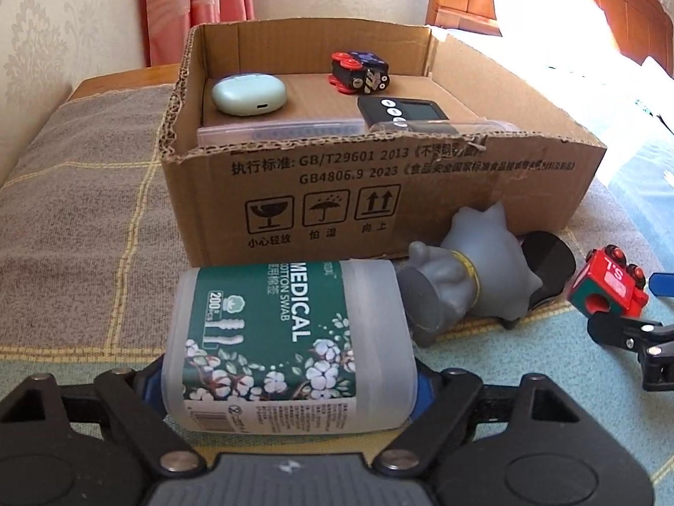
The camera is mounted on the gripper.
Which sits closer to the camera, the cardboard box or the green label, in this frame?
the green label
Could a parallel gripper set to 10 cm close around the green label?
yes
